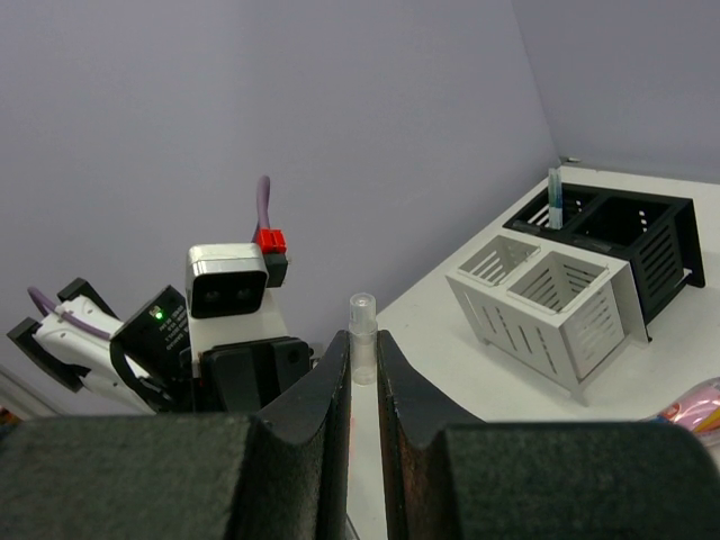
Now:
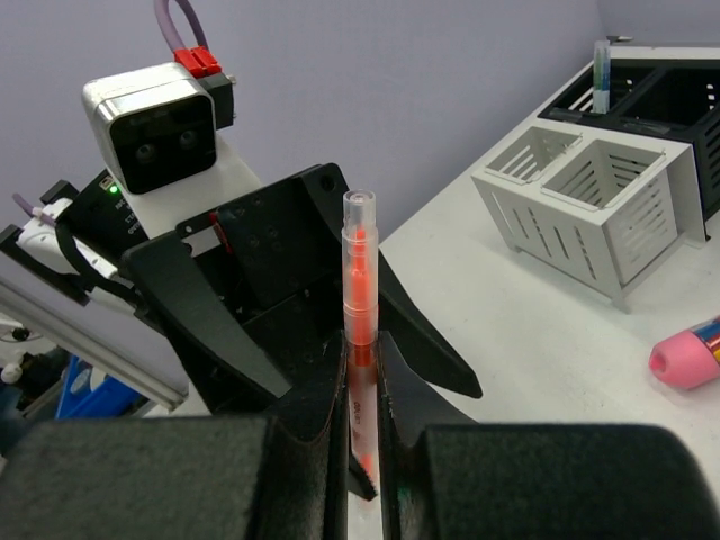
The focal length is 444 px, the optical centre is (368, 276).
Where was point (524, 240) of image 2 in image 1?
[493, 334]
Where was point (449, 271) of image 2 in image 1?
[423, 360]
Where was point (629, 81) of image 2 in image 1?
[578, 202]
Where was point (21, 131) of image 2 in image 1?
[29, 212]
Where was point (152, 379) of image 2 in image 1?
hidden
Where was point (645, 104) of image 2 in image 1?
[591, 223]
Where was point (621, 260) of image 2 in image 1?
[577, 357]
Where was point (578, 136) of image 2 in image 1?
[537, 247]
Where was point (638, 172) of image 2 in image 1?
[588, 281]
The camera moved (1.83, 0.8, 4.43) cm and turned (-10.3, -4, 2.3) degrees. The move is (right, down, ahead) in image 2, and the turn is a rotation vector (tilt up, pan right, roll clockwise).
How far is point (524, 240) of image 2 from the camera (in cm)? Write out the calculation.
Match in image 1: (493, 334)
Lens distortion: small
With the camera's turn undone = (493, 334) rotated by (10.3, 4, -2.3) degrees = (527, 248)
Shift in y = 248 - 240 = 8 px, too small to triangulate
Estimated depth ~ 52.5 cm
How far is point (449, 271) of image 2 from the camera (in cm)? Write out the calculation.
Match in image 1: (423, 360)
Lens distortion: small
With the camera's turn undone = (423, 360) rotated by (10.3, 4, -2.3) degrees = (455, 277)
Shift in x = 455 - 449 = 6 px, too small to triangulate
Estimated depth ~ 62.9 cm
